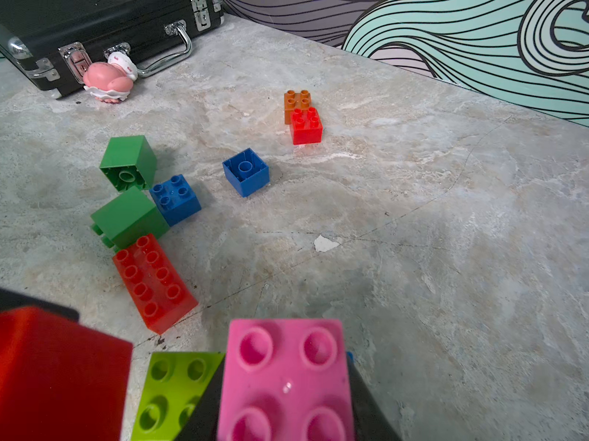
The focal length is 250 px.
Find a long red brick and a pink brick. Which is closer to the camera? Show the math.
Long red brick: at (154, 282), depth ≈ 17.8 cm
Pink brick: at (283, 381), depth ≈ 6.3 cm
Depths: 6.3 < 17.8
Closer: pink brick
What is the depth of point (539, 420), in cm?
15.2
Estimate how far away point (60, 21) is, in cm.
29.6
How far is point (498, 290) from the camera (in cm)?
19.5
